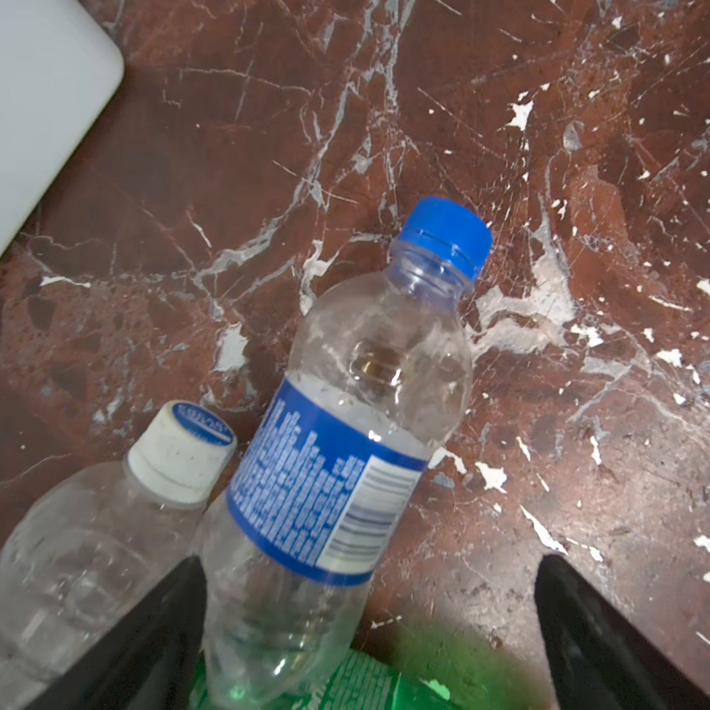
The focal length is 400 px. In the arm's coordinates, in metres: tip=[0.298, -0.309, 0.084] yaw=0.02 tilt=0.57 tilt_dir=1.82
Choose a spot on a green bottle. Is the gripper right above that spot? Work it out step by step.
Green bottle: at (360, 682)
Where the gripper would land: (380, 545)
Error right in the picture ≈ -0.010 m
Error up in the picture ≈ -0.052 m
Picture right, in the arm's axes = (cos(yaw), sin(yaw)) = (cos(0.02), sin(0.02)) = (1.000, 0.020)
Picture up, in the arm's axes = (-sin(yaw), cos(yaw)) = (-0.020, 1.000)
Move = error right * picture right + error up * picture up = -0.010 * (1.000, 0.020) + (-0.052) * (-0.020, 1.000) = (-0.009, -0.052) m
New position = tip + move = (0.298, -0.309) + (-0.009, -0.052) = (0.289, -0.361) m
Distance to move = sqrt((-0.009)^2 + (-0.052)^2) = 0.053 m
Lined up (within 0.02 m)? 0.053 >= 0.02, so no
